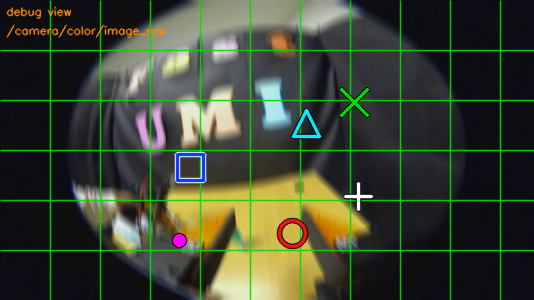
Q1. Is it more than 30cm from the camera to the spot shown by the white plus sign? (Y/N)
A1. Y

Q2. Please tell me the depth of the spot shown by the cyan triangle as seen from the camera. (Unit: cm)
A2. 75.0cm

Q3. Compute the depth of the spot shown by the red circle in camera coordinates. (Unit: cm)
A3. 38.3cm

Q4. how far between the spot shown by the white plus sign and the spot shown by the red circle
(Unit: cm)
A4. 65.2cm

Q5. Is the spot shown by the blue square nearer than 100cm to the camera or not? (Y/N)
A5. Y

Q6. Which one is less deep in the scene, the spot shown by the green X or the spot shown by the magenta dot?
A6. the spot shown by the magenta dot

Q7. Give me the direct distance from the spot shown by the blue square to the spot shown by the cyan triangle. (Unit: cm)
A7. 77.5cm

